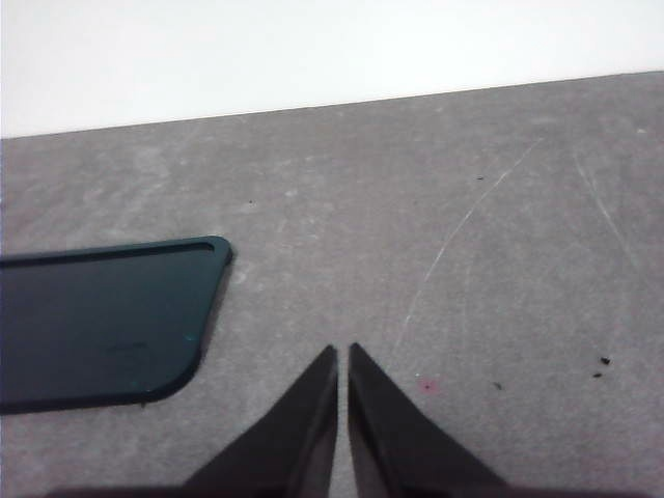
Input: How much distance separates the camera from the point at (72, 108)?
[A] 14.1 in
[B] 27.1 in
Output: [B] 27.1 in
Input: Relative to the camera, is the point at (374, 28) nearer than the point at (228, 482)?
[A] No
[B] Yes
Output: [A] No
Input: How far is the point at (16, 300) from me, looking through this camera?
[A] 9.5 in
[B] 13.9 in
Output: [B] 13.9 in
